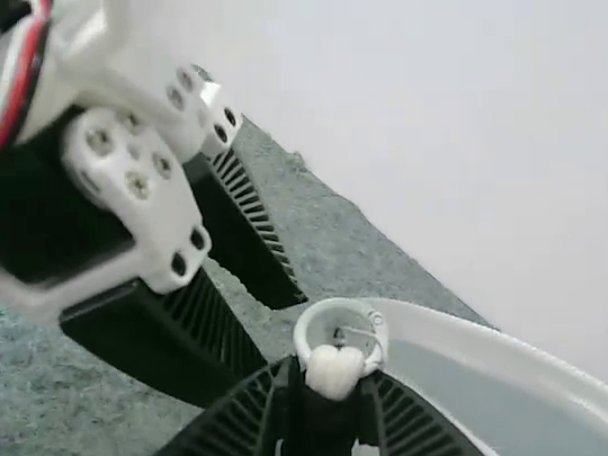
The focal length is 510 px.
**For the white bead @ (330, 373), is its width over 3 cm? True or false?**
false

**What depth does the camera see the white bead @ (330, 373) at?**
Depth: 12.0 cm.

